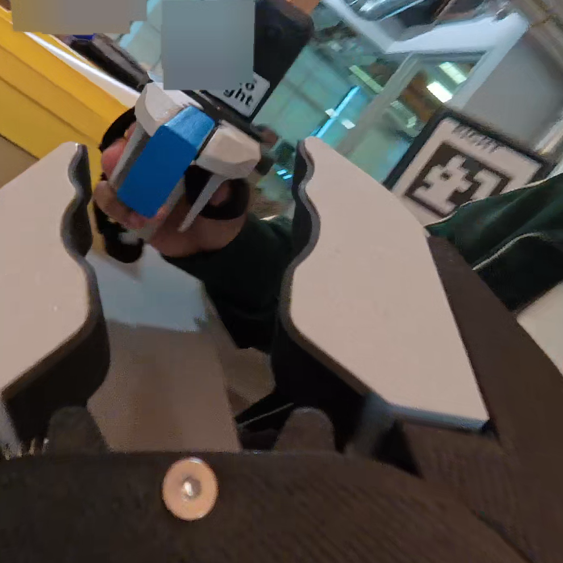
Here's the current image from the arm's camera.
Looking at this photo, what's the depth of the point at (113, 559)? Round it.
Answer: Close to 5 cm.
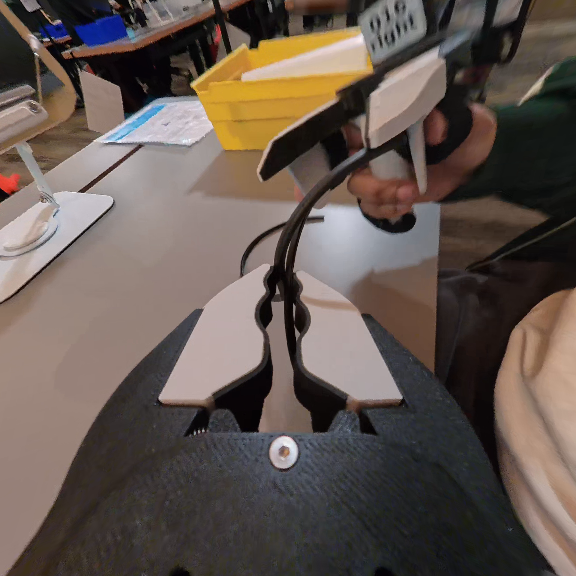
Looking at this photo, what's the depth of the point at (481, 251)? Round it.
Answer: Close to 111 cm.
